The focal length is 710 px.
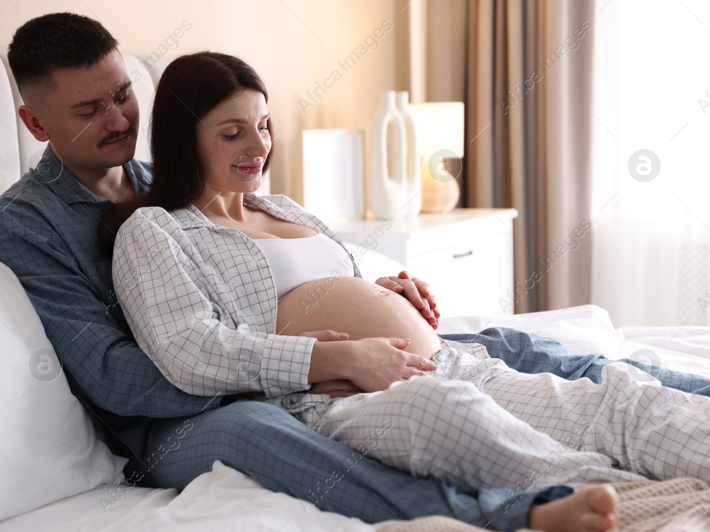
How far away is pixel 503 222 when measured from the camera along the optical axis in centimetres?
301

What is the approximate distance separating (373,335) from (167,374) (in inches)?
15.0

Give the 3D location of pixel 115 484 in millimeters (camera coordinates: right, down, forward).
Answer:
(-405, 368, 1185)

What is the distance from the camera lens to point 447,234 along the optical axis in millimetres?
2652

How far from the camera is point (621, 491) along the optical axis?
0.90 meters

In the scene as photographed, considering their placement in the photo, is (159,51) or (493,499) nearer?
(493,499)

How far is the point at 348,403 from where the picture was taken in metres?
1.15

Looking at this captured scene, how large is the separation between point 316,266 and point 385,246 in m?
1.00

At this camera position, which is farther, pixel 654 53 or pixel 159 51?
pixel 654 53

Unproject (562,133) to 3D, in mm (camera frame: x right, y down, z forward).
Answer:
(896, -573, 3060)

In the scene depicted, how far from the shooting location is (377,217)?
285cm

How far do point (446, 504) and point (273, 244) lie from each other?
68 centimetres

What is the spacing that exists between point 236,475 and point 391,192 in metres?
1.90

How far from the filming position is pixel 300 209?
66.9 inches

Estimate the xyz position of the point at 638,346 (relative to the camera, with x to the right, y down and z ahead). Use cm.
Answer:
(67, 19, 168)

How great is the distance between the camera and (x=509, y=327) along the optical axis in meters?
1.77

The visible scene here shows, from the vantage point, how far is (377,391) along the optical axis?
1183mm

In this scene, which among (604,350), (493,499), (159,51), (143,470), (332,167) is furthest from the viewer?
(332,167)

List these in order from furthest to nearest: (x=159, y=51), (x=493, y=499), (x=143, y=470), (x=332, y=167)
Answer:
1. (x=332, y=167)
2. (x=159, y=51)
3. (x=143, y=470)
4. (x=493, y=499)

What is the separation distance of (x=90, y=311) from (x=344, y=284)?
470mm

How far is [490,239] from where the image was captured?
295 centimetres

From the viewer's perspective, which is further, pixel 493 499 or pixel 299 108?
pixel 299 108

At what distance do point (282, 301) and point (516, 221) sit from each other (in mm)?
2093
